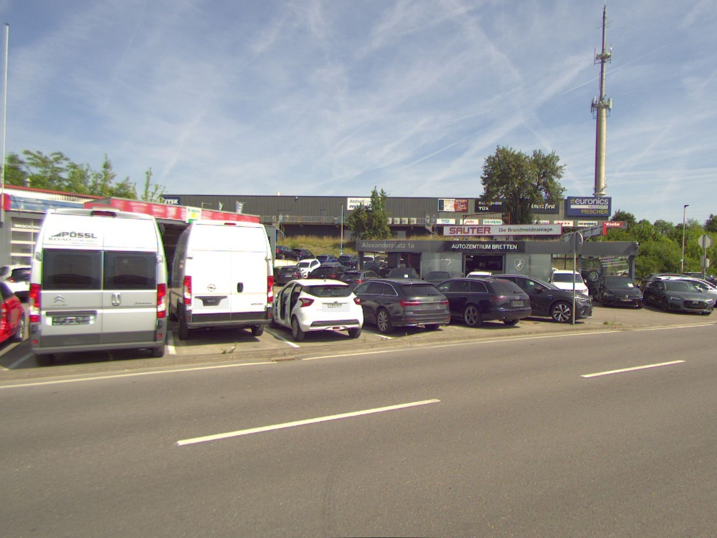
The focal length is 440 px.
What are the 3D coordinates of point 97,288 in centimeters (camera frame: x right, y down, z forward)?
(-446, 33, 787)

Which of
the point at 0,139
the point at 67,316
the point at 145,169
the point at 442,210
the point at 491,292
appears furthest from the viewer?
the point at 442,210

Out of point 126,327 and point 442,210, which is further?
point 442,210

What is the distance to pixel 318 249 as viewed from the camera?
63.9 metres

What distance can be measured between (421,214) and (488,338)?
214ft

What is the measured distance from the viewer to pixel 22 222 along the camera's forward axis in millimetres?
22573

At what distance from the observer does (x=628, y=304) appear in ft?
67.5

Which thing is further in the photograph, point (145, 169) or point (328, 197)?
point (328, 197)

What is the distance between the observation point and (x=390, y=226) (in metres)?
75.3

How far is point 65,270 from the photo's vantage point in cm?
927

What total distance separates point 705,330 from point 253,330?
517 inches

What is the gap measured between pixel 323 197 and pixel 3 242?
187 ft

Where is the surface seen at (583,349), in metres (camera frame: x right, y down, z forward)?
(4.78, 1.65, 9.06)

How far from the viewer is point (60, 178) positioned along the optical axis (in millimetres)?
39598

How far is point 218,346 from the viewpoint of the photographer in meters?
8.74

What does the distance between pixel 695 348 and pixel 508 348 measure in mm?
4267

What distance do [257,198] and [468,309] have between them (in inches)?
2741

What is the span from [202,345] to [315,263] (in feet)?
107

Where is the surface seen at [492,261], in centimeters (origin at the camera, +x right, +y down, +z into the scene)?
(1152, -62, 3722)

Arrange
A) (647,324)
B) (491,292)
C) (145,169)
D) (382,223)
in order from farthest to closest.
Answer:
(382,223)
(145,169)
(647,324)
(491,292)

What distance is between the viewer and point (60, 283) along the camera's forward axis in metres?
7.65

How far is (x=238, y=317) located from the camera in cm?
1045
